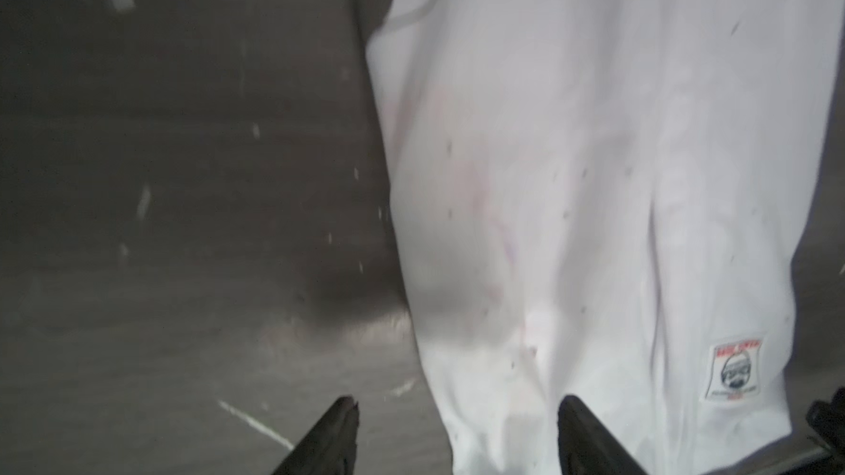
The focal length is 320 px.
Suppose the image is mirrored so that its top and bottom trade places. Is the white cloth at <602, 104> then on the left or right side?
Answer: right
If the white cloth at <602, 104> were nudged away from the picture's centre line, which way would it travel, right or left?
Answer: right
